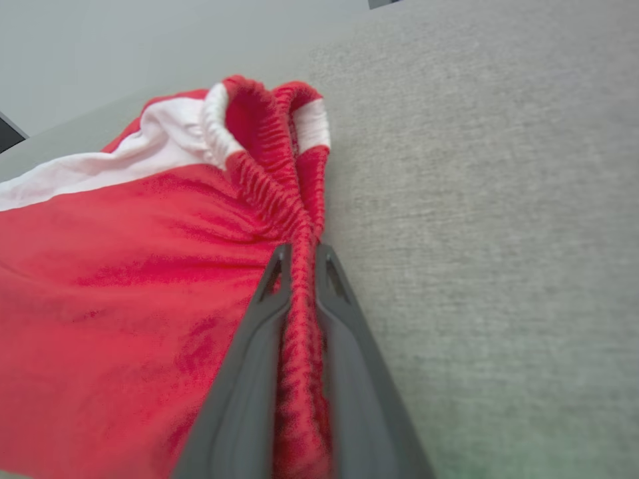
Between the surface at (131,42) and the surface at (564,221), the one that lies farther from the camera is the surface at (131,42).
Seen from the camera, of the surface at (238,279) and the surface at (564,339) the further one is the surface at (238,279).
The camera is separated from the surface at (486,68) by 146 mm.
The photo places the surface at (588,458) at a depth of 65 mm.
